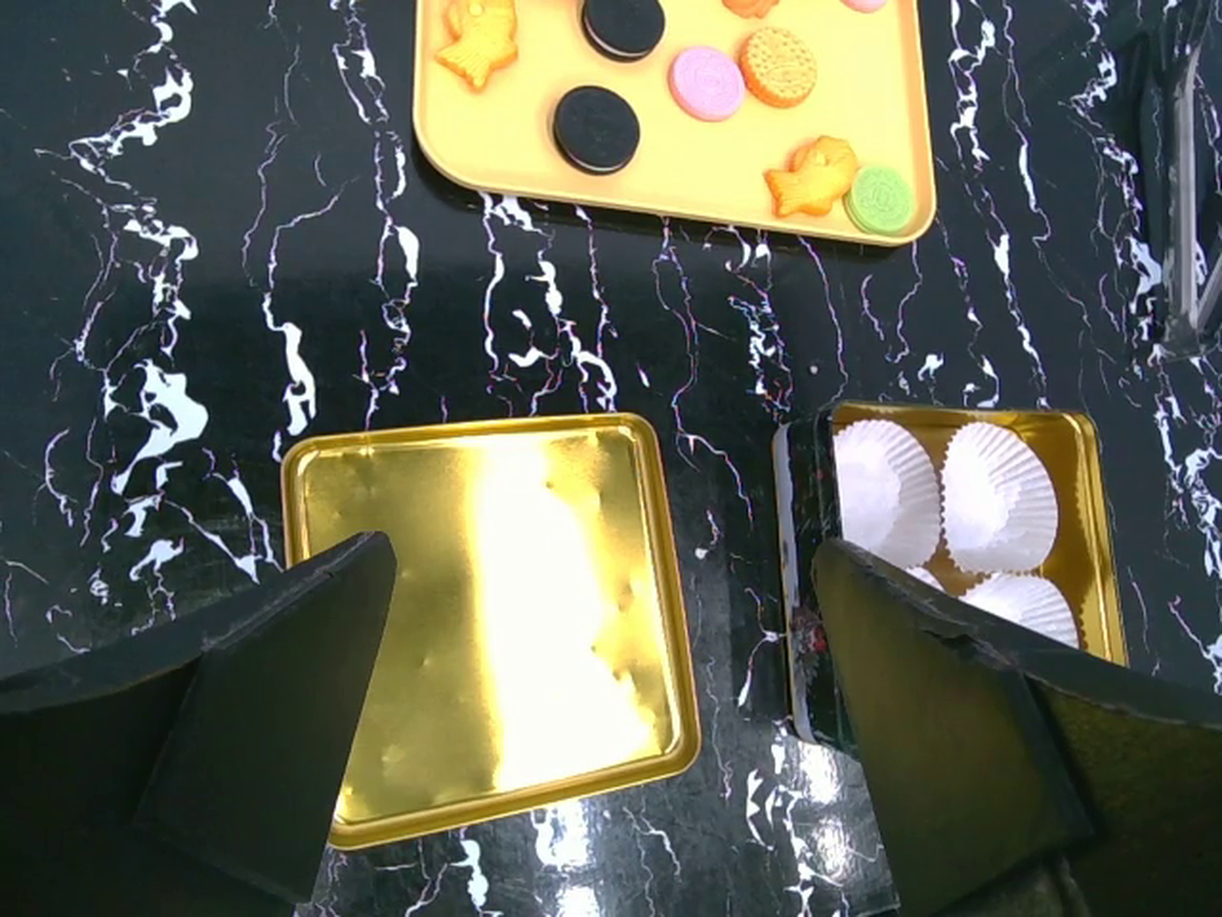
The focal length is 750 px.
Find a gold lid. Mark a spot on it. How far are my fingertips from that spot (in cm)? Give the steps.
Where the fingertips would meet: at (604, 562), depth: about 14.9 cm
Gold lid: at (478, 612), depth: about 34.5 cm
Forward = object depth - fingertip depth = 34.5 - 14.9 = 19.6 cm
Right of the fingertips: about -6.1 cm
Down from the fingertips: about 4.9 cm
Distance = sqrt(forward^2 + right^2 + down^2) = sqrt(19.6^2 + (-6.1)^2 + 4.9^2) = 21.1 cm
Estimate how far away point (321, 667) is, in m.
0.11
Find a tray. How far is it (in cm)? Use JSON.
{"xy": [516, 163], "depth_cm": 38.4}
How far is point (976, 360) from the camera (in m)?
0.46
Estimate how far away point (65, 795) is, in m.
0.06
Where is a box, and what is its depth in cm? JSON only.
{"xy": [1079, 478], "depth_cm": 40.8}
